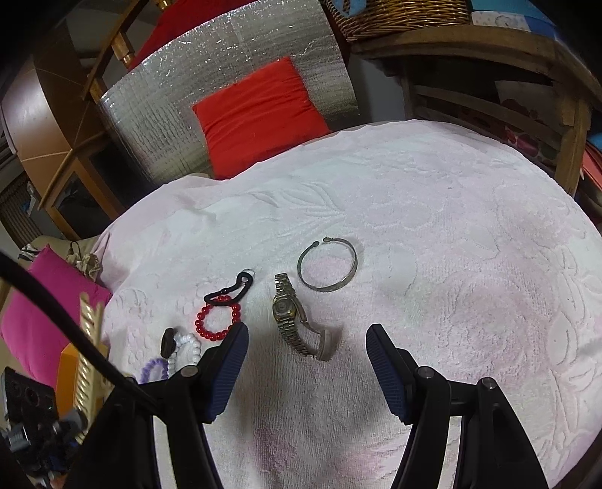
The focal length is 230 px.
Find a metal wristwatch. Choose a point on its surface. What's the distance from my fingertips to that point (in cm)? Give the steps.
Where the fingertips would meet: at (306, 329), depth ≈ 12.9 cm
Metal wristwatch: at (287, 306), depth ≈ 22.2 cm
Ahead = object depth - fingertip depth = 22.2 - 12.9 = 9.3 cm
Right of the fingertips ≈ -1.8 cm
Down from the fingertips ≈ 0.3 cm
Total distance = √(ahead² + right² + down²) = √(9.3² + (-1.8)² + 0.3²) = 9.5 cm
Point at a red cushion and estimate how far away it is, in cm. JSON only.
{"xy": [258, 117], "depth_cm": 62.6}
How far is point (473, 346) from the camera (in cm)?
14.0
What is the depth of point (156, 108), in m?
0.628
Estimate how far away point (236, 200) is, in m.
0.433
